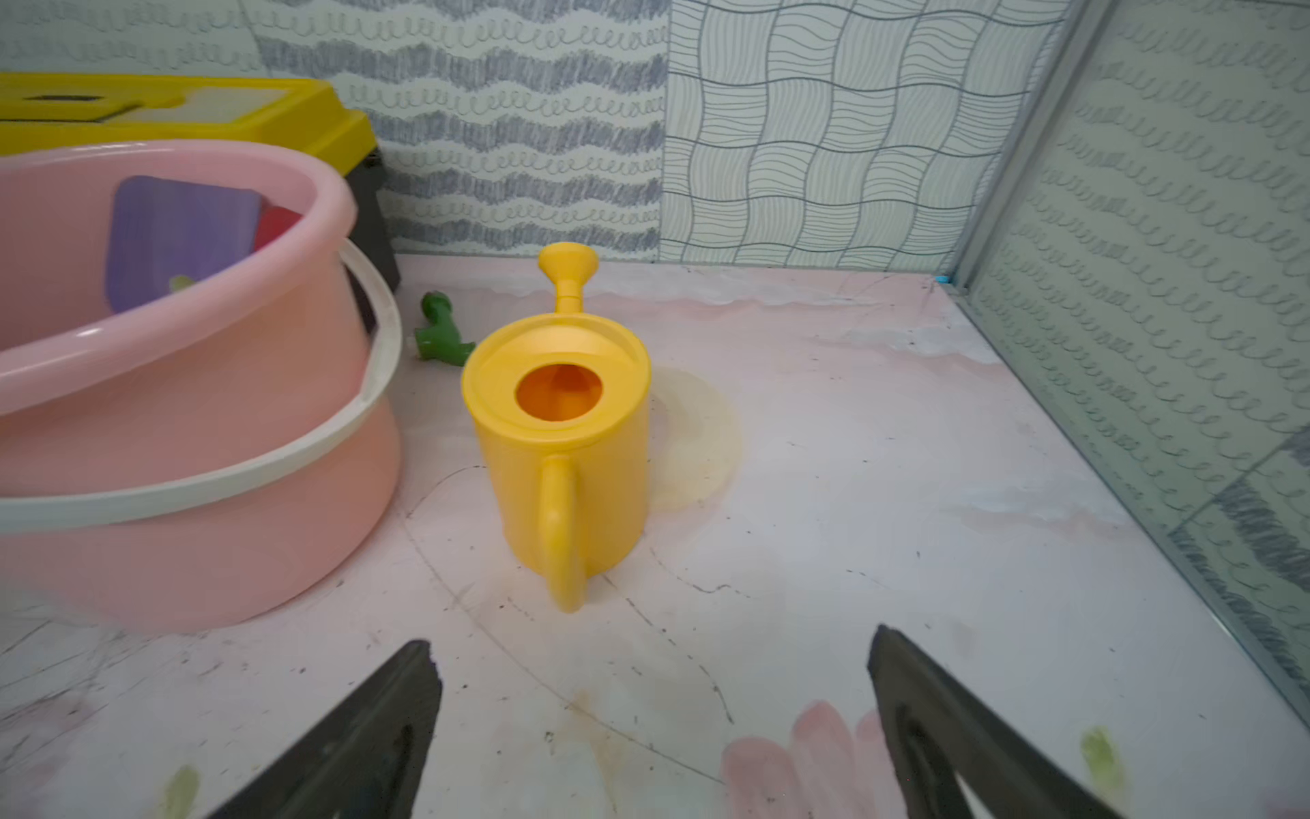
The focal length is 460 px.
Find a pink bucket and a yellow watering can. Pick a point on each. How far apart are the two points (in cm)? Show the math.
Pink bucket: at (202, 439), depth ≈ 17.5 cm
Yellow watering can: at (557, 373), depth ≈ 23.7 cm
Difference in the image plane ≈ 12.6 cm
Depth difference = 23.7 - 17.5 = 6.2 cm
Distance = sqrt(difference in the image plane^2 + depth difference^2) = sqrt(12.6^2 + 6.2^2) = 14.0 cm
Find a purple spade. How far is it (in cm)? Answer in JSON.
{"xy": [184, 226], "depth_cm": 25.5}
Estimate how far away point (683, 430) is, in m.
0.370
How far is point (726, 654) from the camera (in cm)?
25.3
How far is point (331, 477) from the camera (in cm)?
23.5
